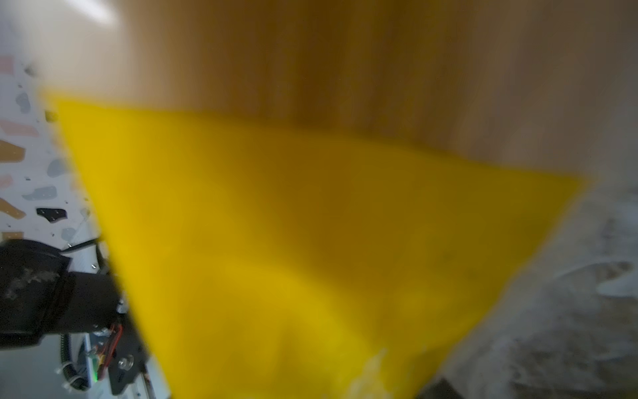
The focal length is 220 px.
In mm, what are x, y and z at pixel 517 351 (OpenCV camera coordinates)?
(114, 80, 124)

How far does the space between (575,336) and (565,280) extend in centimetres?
2.6

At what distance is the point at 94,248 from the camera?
0.354 meters

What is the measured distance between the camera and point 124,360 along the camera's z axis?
25.2 centimetres

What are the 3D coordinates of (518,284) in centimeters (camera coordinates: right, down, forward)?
(12.3, 4.9, 13.5)

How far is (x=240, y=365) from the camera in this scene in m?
0.074

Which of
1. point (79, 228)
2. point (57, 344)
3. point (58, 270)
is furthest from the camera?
point (79, 228)

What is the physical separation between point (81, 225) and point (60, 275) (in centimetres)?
31.3

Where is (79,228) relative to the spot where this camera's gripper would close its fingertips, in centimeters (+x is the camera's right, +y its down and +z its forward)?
(-49.9, 1.1, 38.3)

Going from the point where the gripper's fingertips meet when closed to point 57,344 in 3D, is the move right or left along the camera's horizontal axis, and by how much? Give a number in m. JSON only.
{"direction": "left", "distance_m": 0.376}

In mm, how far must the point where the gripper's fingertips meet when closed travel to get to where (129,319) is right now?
299

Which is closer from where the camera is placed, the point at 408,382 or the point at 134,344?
the point at 408,382

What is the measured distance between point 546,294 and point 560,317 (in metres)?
0.011

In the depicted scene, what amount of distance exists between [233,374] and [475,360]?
0.140m

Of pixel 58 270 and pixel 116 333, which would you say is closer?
pixel 58 270

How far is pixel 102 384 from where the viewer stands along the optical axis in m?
0.259

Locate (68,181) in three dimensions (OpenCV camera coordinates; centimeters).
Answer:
(-49.5, -3.1, 45.2)

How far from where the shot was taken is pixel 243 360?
7.7 centimetres

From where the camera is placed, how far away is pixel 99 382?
0.263 metres

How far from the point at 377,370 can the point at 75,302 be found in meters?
0.335

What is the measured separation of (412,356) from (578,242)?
12.4 centimetres

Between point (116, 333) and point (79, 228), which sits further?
point (79, 228)

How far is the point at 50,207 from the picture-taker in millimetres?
449

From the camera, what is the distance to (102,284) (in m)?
0.276

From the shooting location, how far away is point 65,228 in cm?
47.6

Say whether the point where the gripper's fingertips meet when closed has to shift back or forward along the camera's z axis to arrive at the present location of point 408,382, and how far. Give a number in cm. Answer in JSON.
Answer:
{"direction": "back", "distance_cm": 3.3}

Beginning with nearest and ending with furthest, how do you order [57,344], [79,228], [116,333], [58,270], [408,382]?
[408,382], [58,270], [116,333], [57,344], [79,228]
